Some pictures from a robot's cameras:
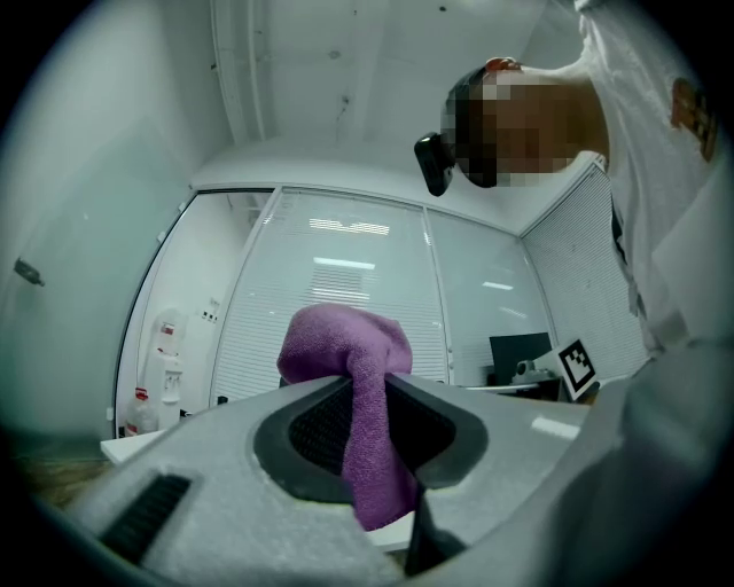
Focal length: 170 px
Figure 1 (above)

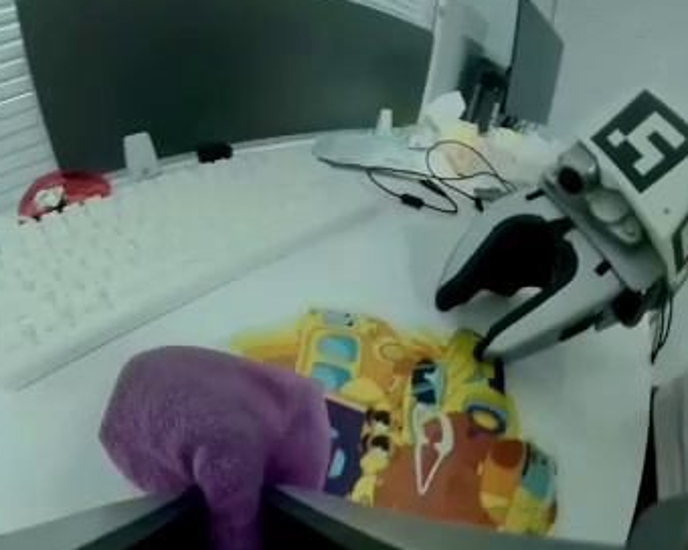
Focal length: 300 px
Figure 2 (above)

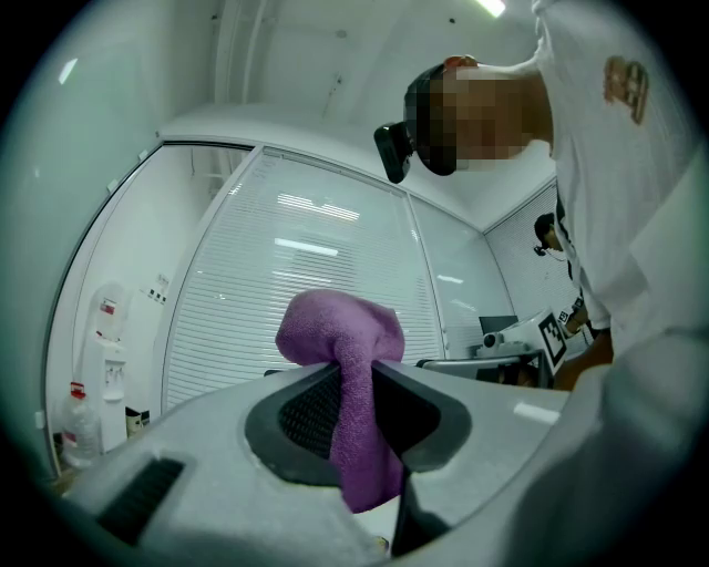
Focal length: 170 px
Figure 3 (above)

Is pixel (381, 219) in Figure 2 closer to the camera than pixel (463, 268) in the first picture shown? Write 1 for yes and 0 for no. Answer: 1
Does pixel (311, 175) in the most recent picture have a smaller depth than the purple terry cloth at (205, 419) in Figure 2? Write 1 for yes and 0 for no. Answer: 0
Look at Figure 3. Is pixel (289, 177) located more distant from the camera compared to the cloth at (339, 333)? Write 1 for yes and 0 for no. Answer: 1
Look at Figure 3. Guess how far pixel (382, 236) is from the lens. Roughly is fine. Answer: 1000 millimeters
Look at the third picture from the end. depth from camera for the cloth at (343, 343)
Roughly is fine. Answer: 110 millimeters
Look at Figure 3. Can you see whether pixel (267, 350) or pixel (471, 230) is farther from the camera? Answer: Pixel (471, 230)
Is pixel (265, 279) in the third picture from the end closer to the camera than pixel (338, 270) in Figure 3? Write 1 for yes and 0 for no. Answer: 0
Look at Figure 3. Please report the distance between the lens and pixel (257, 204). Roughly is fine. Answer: 749 millimeters
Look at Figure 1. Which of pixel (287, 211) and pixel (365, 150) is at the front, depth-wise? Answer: Pixel (287, 211)
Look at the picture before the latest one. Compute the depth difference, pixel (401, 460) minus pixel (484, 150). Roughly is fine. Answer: -484 millimeters
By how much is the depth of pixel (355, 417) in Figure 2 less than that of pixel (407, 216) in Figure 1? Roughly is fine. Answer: 1189 millimeters
